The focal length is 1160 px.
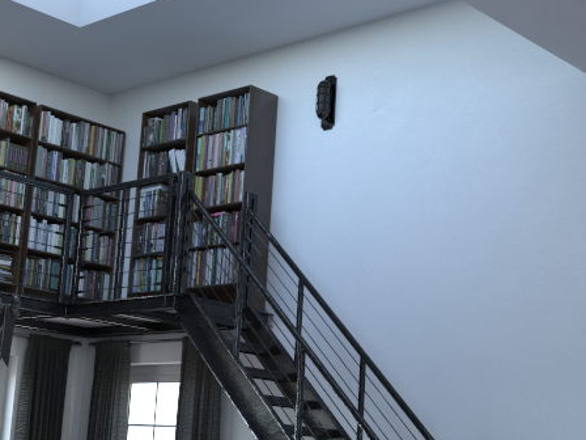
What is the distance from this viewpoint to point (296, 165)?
829cm

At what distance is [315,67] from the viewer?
835cm

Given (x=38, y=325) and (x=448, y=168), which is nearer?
(x=448, y=168)

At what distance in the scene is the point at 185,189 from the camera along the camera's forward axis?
767 centimetres

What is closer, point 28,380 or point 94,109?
point 28,380

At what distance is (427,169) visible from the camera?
7.49 m

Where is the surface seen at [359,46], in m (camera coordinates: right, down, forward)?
(0.46, -1.21, 8.11)

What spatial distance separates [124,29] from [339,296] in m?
2.54

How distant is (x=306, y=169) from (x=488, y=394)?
2.22m

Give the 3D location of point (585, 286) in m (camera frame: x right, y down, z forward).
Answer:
(1.65, 0.37, 6.56)

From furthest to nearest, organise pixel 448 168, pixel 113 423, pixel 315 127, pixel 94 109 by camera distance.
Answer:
1. pixel 94 109
2. pixel 113 423
3. pixel 315 127
4. pixel 448 168

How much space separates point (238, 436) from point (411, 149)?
2353mm

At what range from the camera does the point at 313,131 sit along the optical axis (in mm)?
8241

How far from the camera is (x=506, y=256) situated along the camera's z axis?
6.95 m

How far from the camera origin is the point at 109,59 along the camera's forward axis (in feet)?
29.8

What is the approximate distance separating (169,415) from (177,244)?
1888 millimetres

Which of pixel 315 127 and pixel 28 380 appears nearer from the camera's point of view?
pixel 315 127

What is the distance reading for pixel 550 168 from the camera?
22.5 feet

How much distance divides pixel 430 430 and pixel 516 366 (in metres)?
0.70

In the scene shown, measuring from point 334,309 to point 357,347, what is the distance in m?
0.63

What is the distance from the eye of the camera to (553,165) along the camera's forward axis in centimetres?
686

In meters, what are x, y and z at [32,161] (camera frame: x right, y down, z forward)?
(-2.03, -0.45, 8.99)

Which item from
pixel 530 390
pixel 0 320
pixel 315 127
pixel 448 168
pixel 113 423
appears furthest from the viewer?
pixel 113 423
